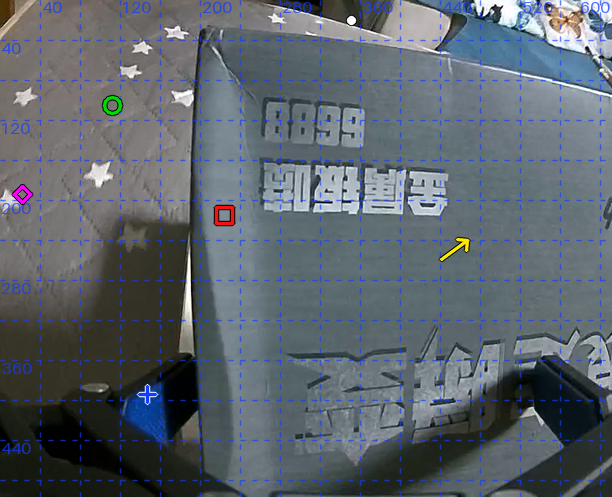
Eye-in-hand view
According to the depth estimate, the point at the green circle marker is 43 cm from the camera.
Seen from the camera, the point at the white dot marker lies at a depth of 151 cm.
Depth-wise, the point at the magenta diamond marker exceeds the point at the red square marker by 22 cm.
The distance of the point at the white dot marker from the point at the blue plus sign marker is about 160 cm.
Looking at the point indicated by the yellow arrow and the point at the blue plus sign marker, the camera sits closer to the point at the blue plus sign marker.
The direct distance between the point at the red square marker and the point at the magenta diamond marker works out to 30 cm.
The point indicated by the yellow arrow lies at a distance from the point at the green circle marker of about 39 cm.
